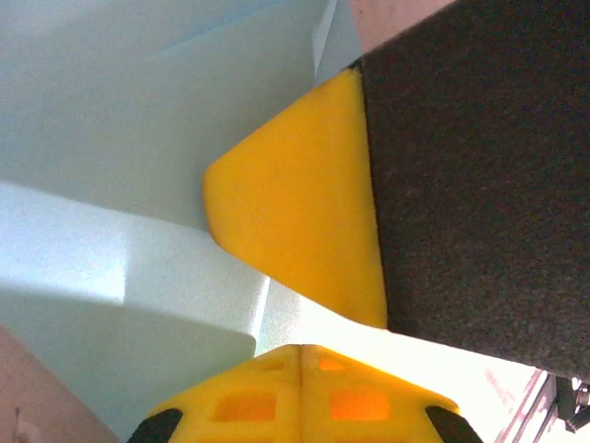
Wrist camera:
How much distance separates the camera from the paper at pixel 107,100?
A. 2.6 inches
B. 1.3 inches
A
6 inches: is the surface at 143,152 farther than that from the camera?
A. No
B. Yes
A
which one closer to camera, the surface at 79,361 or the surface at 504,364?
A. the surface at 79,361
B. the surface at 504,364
A
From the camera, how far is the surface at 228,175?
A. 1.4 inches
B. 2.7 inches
B
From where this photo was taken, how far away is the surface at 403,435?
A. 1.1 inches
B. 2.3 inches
B
